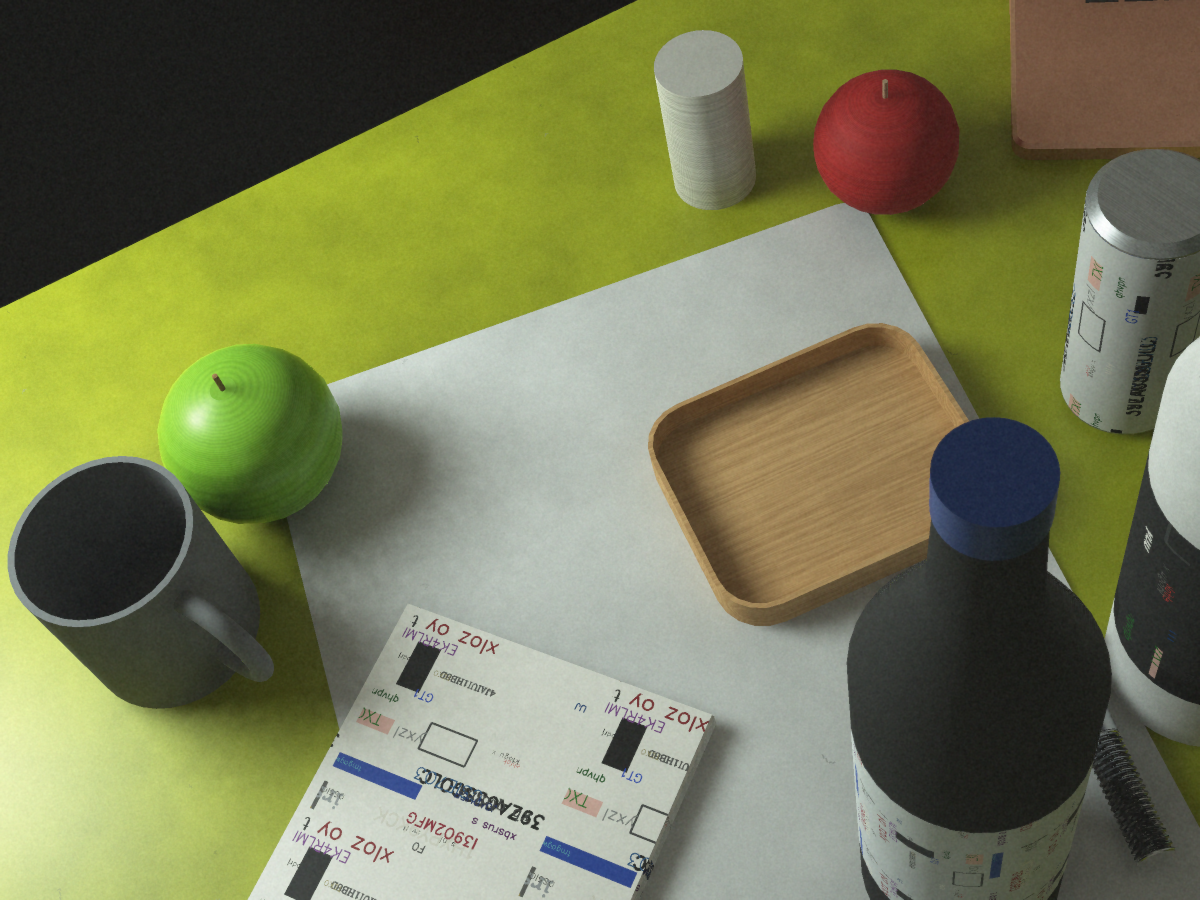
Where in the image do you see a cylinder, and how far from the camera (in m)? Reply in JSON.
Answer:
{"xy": [706, 118], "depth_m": 0.782}

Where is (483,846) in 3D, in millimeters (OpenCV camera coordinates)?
(-47, 159, 676)

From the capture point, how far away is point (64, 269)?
2162mm

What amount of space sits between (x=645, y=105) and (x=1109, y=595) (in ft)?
1.160

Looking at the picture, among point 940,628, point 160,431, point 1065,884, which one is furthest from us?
point 160,431

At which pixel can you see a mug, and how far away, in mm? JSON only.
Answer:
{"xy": [119, 559], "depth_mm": 766}

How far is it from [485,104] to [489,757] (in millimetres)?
371

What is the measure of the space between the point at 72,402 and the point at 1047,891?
0.517 metres

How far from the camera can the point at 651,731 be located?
2.266 feet

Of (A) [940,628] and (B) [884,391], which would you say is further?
(B) [884,391]

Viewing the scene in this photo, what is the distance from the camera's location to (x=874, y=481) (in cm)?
74.1

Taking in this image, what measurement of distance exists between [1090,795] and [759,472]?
19.7cm

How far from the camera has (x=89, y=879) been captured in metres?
0.707

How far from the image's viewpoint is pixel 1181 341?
68.0 cm

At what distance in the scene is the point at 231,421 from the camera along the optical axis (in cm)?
72.5

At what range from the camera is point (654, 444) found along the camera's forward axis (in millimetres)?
756

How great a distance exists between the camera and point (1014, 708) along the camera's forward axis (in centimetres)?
45.8

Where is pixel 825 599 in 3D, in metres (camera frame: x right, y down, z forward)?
(0.095, 0.063, 0.715)

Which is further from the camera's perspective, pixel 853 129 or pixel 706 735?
pixel 853 129
